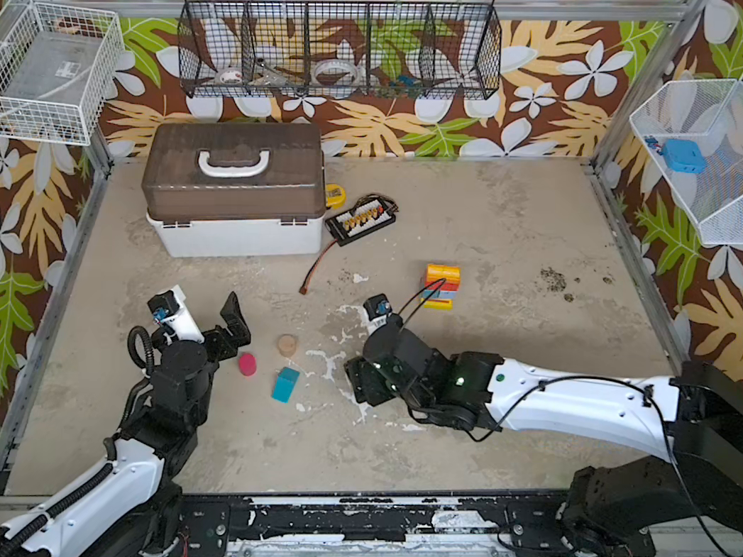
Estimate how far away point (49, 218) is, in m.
1.043
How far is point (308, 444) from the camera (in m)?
0.838
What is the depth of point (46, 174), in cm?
104.0
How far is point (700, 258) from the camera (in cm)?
93.6
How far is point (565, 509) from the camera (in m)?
0.677
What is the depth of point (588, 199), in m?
1.172
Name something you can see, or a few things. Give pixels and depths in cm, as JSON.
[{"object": "white wire basket", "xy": [45, 74], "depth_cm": 86.9}, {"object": "red black cable", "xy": [305, 288], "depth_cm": 101.2}, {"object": "blue object in basket", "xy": [680, 156], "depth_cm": 87.1}, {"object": "teal triangular block", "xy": [283, 382], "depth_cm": 88.6}, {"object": "brown lid white toolbox", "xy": [239, 189], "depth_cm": 89.1}, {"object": "black charging board", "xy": [372, 212], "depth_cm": 111.0}]
